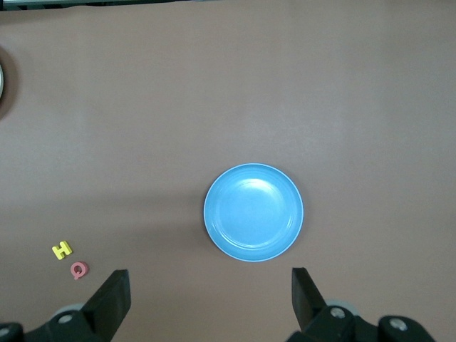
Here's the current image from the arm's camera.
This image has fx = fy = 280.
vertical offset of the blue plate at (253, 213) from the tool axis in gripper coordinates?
0.071 m down

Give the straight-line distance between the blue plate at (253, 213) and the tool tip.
0.408 m

